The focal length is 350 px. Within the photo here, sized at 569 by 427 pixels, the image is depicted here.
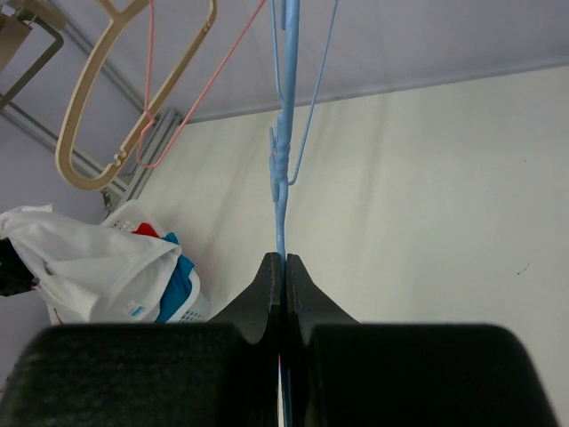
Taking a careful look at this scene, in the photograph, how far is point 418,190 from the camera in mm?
607

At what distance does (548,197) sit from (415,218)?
7.48 inches

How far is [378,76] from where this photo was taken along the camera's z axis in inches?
30.25

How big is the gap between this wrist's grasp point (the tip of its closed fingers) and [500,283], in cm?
44.9

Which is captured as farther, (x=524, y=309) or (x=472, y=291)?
(x=472, y=291)

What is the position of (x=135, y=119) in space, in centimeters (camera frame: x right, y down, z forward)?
(-45.8, -29.3, 103.9)

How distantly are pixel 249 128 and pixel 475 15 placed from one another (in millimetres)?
536

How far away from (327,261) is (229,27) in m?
0.553

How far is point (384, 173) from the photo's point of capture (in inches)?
25.81

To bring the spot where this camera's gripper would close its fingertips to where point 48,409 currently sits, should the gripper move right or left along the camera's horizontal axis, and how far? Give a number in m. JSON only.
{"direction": "left", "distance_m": 0.019}

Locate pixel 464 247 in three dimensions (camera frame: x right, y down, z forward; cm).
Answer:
(26.7, 4.6, 52.4)

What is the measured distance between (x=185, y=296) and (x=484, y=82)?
68.8 centimetres

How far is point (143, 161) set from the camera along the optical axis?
96.7cm

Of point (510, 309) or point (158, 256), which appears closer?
point (510, 309)

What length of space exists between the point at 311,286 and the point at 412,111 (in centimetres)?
69.4

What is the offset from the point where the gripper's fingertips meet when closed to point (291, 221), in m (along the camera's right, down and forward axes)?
(0.008, -0.010, 0.534)

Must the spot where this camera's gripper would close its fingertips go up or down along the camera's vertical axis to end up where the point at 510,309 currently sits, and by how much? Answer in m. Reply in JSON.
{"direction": "down", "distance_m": 0.102}

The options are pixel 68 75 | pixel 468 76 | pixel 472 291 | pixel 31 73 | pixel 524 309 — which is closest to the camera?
pixel 524 309

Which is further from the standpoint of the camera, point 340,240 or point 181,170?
point 181,170

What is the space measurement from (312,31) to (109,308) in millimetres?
641

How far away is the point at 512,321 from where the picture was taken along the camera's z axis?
1.473 ft

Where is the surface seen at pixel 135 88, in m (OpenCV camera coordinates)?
(-0.446, -0.377, 1.011)

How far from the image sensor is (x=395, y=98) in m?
0.749

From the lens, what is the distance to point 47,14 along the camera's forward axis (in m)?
0.533

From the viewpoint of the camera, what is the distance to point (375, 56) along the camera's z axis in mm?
730

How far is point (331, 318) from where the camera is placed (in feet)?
0.264

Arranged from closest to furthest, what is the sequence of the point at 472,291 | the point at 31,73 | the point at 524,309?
the point at 524,309 < the point at 472,291 < the point at 31,73
